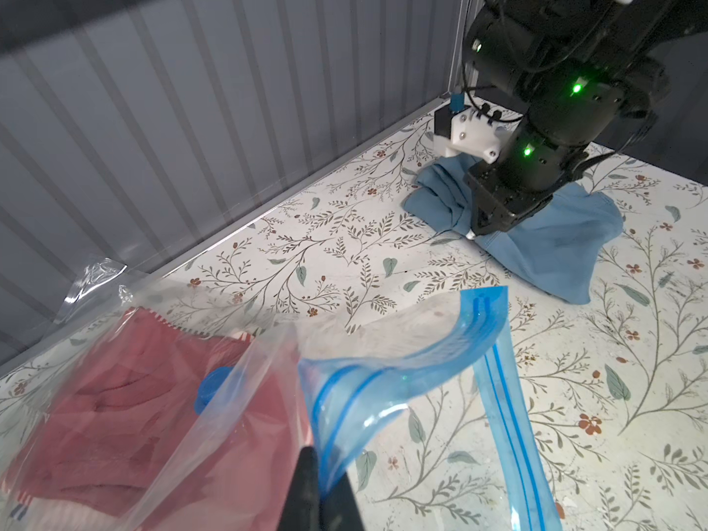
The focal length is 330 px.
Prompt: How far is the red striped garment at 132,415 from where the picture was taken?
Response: 30.6 centimetres

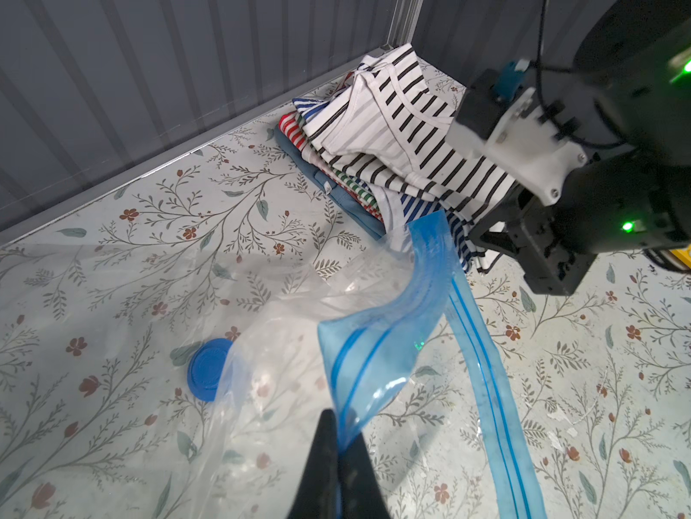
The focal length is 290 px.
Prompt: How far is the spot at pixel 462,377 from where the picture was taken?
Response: 31.0 centimetres

